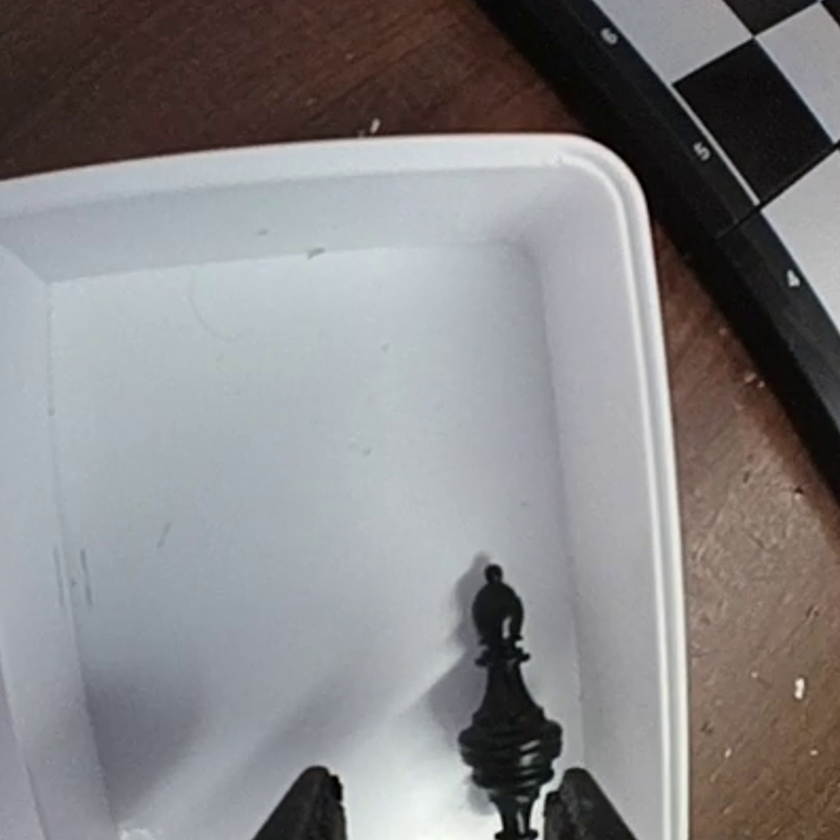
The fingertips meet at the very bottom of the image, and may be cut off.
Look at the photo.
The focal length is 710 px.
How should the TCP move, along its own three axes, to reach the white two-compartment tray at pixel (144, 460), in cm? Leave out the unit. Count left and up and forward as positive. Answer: [+5.7, +3.0, +4.9]
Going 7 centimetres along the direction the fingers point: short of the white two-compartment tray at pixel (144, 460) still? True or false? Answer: false
